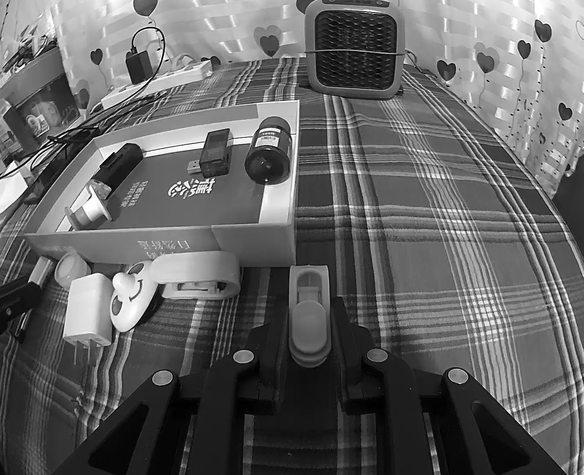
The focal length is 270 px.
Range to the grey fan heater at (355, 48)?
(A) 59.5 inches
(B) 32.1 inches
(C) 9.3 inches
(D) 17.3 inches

(C)

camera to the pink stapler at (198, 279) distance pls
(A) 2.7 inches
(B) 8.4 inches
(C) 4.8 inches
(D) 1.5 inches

(C)

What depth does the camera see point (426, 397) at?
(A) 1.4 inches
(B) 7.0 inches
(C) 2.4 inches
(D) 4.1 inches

(C)

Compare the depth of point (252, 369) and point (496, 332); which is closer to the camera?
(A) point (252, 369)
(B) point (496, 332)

(A)

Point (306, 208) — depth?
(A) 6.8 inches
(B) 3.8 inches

(A)

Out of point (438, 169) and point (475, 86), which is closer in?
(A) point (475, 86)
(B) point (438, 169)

(B)

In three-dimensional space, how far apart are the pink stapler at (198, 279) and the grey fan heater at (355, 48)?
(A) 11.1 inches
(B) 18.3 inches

(A)

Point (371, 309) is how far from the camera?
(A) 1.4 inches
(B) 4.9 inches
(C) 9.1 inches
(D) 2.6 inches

(B)

